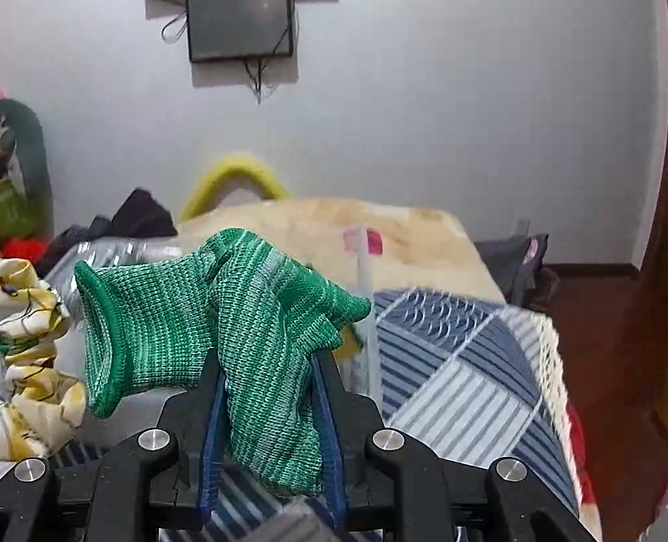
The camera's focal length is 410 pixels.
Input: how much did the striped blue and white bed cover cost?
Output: can't tell from the photo
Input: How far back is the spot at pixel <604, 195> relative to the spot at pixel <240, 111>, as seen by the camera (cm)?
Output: 23
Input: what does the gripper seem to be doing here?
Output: picking up or moving a knitted item
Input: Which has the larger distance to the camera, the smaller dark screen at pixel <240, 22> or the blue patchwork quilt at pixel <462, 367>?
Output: smaller dark screen
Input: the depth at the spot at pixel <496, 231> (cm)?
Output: 179
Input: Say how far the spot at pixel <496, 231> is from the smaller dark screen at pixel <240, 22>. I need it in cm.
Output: 140
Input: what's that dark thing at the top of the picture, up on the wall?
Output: it looks like a dark screen mounted on the wall, with cables hanging from it.
